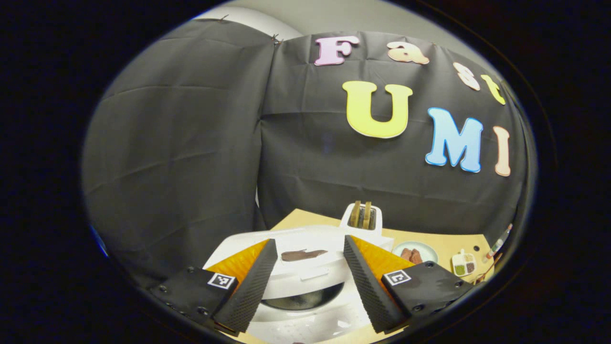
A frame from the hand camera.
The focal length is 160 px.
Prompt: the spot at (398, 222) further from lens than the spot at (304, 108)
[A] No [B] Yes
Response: [A] No

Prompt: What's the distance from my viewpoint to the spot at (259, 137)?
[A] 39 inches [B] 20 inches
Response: [A] 39 inches

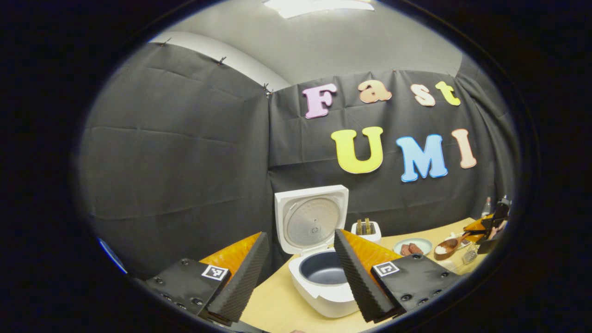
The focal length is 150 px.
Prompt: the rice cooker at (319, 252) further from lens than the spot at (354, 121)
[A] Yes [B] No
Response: [B] No

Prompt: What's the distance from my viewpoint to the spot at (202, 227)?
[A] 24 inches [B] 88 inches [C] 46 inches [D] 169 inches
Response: [A] 24 inches

